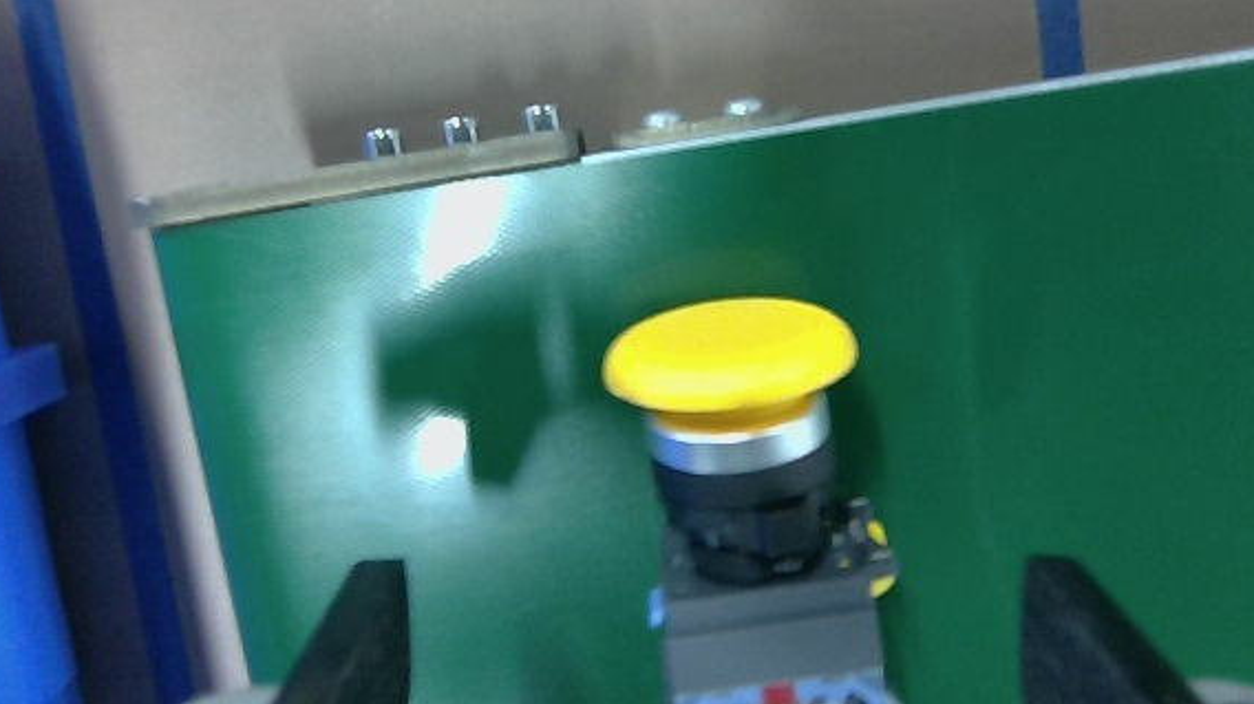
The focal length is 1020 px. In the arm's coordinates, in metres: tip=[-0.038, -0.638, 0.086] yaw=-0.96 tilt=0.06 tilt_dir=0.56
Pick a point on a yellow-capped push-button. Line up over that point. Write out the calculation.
Yellow-capped push-button: at (751, 358)
Where the gripper would land: (721, 555)
Gap right in the picture: about 0.005 m
Gap up in the picture: about 0.033 m
Picture right, in the arm's axes = (cos(yaw), sin(yaw)) = (cos(-0.96), sin(-0.96)) = (0.574, -0.819)
Picture up, in the arm's axes = (-sin(yaw), cos(yaw)) = (0.819, 0.574)
Move = gap right * picture right + gap up * picture up = 0.005 * (0.574, -0.819) + 0.033 * (0.819, 0.574) = (0.030, 0.015) m
Target = tip + move = (-0.038, -0.638) + (0.030, 0.015) = (-0.008, -0.623) m
Distance to move = sqrt(0.030^2 + 0.015^2) = 0.034 m
Already lined up (within 0.02 m)? 0.034 >= 0.02, so no
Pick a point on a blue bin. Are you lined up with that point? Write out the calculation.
Blue bin: at (5, 667)
Where the gripper would land: (721, 555)
Gap right in the picture: about -0.160 m
Gap up in the picture: about -0.045 m
Picture right, in the arm's axes = (cos(yaw), sin(yaw)) = (cos(-0.96), sin(-0.96)) = (0.574, -0.819)
Picture up, in the arm's axes = (-sin(yaw), cos(yaw)) = (0.819, 0.574)
Move = gap right * picture right + gap up * picture up = -0.160 * (0.574, -0.819) + (-0.045) * (0.819, 0.574) = (-0.129, 0.105) m
Target = tip + move = (-0.038, -0.638) + (-0.129, 0.105) = (-0.167, -0.533) m
Distance to move = sqrt((-0.129)^2 + 0.105^2) = 0.166 m
Lined up (within 0.02 m)? 0.166 >= 0.02, so no
